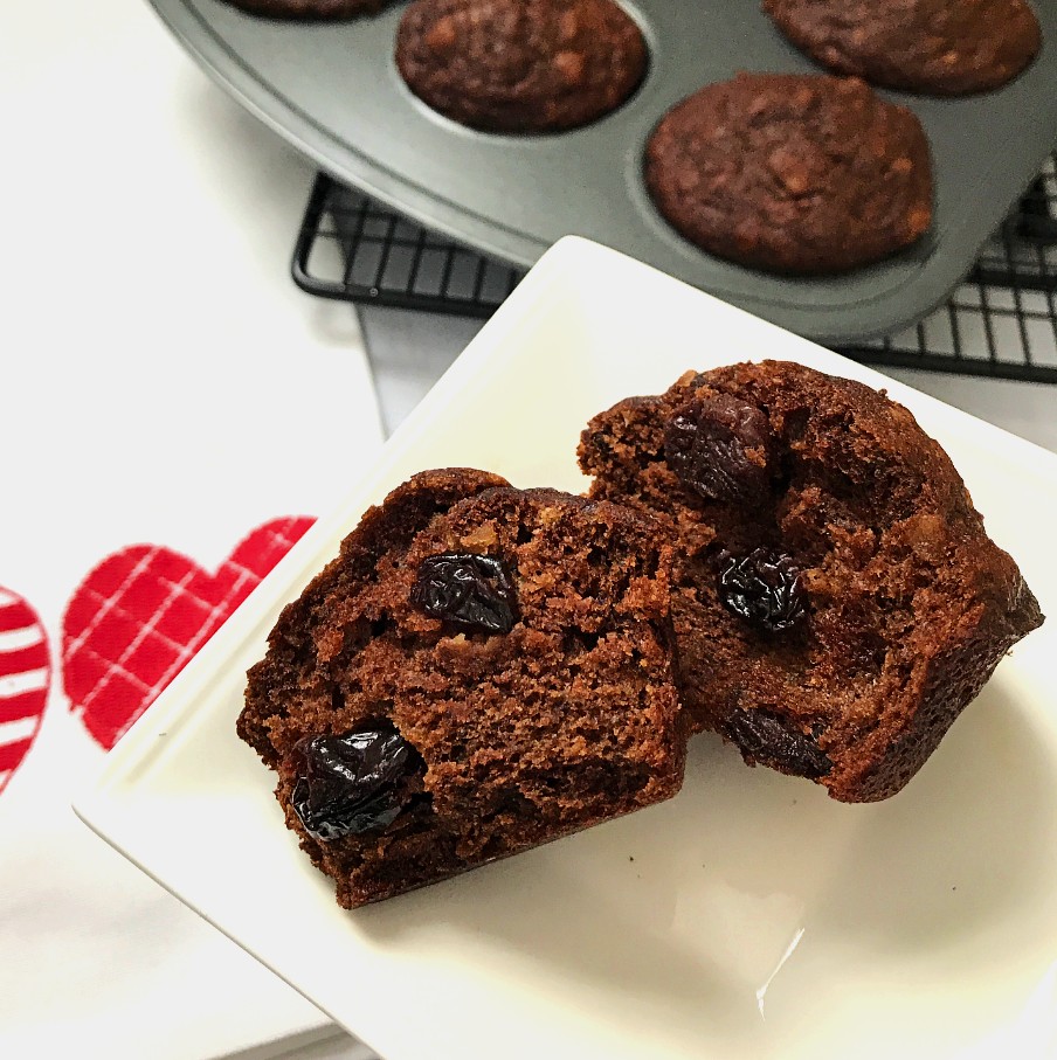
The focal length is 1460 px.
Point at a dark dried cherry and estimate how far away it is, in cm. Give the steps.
Pixel: (353, 781)
Edge pixels: (295, 811), (414, 748)
Apparent span = √((414 − 295)² + (811 − 748)²) = 135 px
True span ≈ 1.9 cm
Depth = focal length × true span ÷ apparent span = 1460 × 1.9 ÷ 135 = 20.5 cm
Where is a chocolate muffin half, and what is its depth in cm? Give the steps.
Pixel: (815, 568)
Edge pixels: (682, 379), (938, 740)
Apparent span = √((938 − 682)² + (740 − 379)²) = 443 px
True span ≈ 6.4 cm
Depth = focal length × true span ÷ apparent span = 1460 × 6.4 ÷ 443 = 21.1 cm
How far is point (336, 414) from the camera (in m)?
0.294
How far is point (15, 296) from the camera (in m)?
0.304
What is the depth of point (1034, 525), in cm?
23.9
